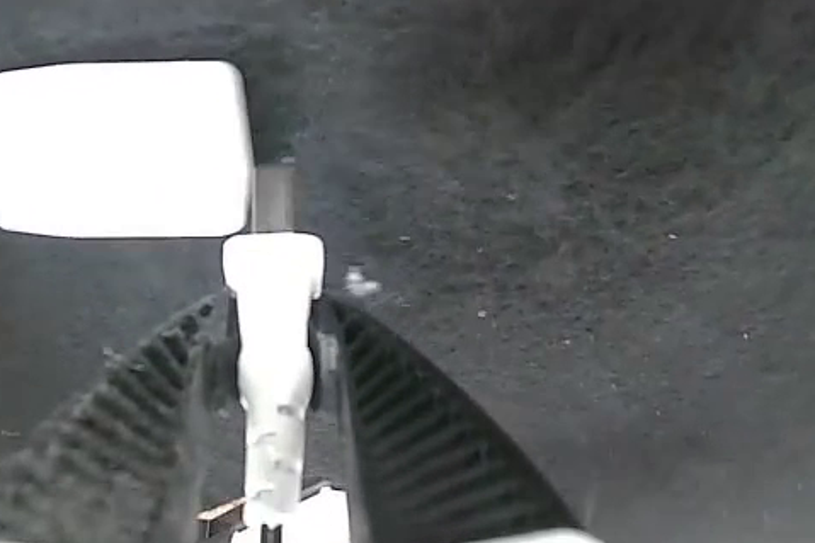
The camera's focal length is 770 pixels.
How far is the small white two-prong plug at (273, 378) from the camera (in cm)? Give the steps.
Physical size: about 4.6 cm
Endpoints: (273, 234), (273, 526)
Size in pixels = 526 - 234 = 292 px
Depth = focal length * physical size / size in pixels = 770 * 4.6 / 292 = 12.1 cm
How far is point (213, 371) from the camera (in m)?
0.117
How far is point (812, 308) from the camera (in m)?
0.189
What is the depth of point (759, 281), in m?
0.183
